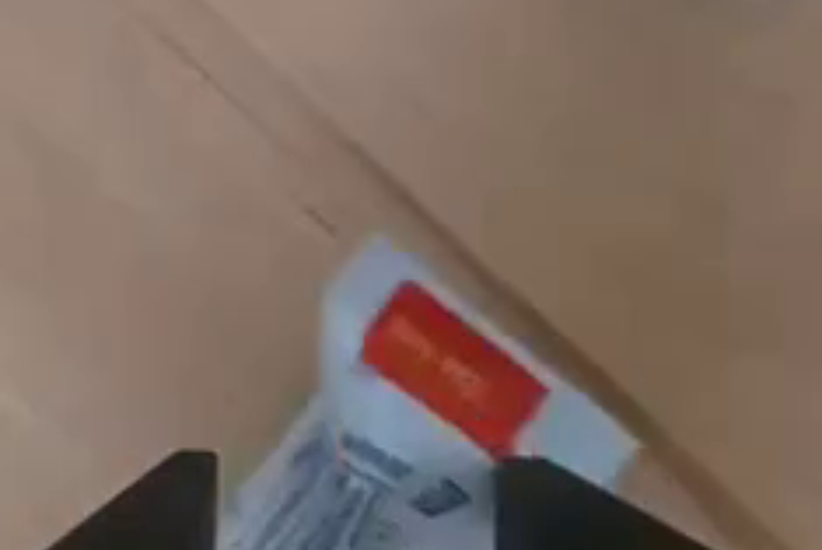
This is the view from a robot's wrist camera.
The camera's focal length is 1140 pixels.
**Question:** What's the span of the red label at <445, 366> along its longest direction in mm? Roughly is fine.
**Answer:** 18mm

